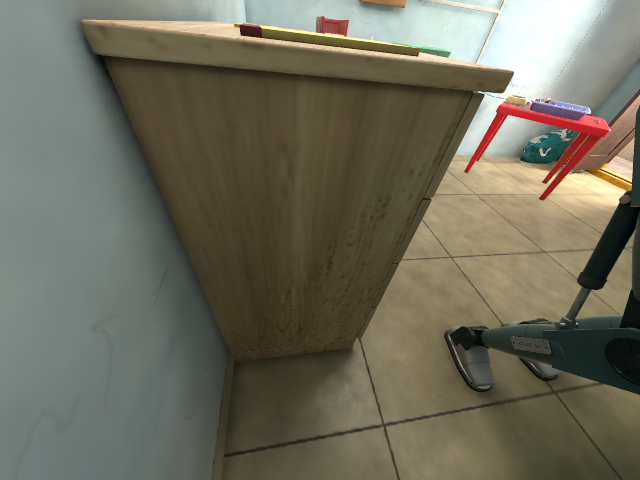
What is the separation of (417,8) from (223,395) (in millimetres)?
2301

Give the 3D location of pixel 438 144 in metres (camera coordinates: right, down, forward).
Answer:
(0.164, -0.132, 0.314)

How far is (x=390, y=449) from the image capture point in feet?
1.972

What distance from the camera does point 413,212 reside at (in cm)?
39.4

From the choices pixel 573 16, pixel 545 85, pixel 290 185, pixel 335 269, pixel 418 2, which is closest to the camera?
pixel 290 185

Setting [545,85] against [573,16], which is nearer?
[573,16]

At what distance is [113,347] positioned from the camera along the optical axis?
0.686ft

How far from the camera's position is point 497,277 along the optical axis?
1100mm

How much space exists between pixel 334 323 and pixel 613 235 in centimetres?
60.0

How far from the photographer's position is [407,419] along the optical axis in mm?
652

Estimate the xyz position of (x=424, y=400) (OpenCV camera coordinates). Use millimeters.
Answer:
(318, 488, 691)

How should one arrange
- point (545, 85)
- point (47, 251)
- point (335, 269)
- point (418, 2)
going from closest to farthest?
point (47, 251) < point (335, 269) < point (418, 2) < point (545, 85)

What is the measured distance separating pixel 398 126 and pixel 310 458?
76.2 centimetres

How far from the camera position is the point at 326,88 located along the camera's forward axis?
24.8 cm

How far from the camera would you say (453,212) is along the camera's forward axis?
149.2 centimetres

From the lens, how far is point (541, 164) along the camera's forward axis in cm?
233.6

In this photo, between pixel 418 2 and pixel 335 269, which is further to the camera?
pixel 418 2

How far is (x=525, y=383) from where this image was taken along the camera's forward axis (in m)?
0.756

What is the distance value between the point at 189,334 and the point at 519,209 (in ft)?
6.805

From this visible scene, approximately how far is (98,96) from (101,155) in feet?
0.170

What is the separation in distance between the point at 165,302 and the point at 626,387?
74.3cm

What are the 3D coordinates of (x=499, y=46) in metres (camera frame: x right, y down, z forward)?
(1.350, -1.456, 1.708)
